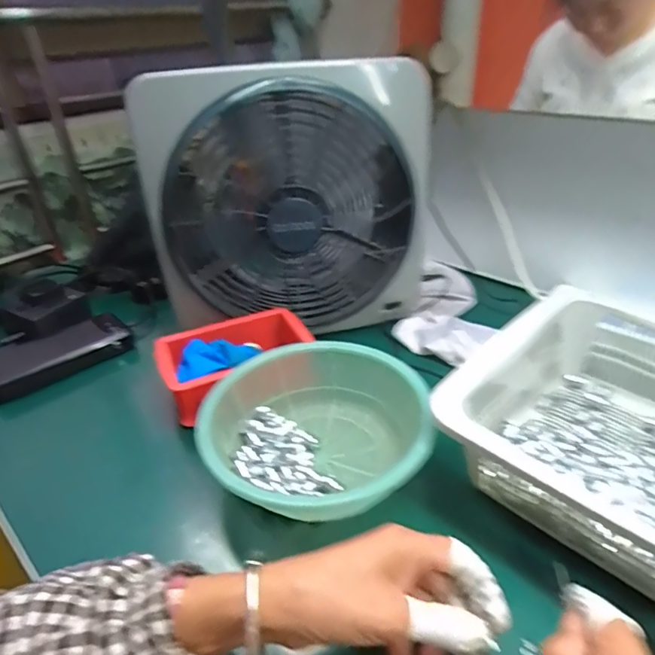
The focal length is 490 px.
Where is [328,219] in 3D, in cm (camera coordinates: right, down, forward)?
(0.1, -11.6, 52.5)

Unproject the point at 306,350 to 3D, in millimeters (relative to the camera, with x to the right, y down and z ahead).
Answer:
(-21, 23, 484)

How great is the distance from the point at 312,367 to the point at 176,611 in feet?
0.87

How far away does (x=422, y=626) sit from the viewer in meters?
0.25

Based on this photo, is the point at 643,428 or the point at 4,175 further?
the point at 4,175

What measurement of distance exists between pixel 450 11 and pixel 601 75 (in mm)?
1331

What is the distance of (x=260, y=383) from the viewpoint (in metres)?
0.47

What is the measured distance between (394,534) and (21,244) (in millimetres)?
1895

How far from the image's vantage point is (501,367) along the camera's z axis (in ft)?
1.33

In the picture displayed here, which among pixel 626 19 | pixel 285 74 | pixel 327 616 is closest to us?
pixel 327 616

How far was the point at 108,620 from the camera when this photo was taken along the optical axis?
261 millimetres

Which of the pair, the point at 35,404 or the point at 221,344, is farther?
the point at 35,404

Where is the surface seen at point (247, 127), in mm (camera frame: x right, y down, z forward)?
(-80, -200, 491)

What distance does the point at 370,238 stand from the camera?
0.57 m

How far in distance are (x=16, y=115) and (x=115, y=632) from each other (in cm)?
191.0

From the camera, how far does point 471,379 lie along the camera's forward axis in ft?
1.26

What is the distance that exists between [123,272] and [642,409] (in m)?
0.69

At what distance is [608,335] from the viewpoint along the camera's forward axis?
483 mm

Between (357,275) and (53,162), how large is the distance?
1586 mm

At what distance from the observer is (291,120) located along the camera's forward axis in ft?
1.63

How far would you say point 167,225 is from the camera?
538 mm

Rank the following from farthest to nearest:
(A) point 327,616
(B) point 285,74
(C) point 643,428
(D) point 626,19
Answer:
(D) point 626,19, (B) point 285,74, (C) point 643,428, (A) point 327,616

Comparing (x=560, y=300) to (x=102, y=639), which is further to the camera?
(x=560, y=300)
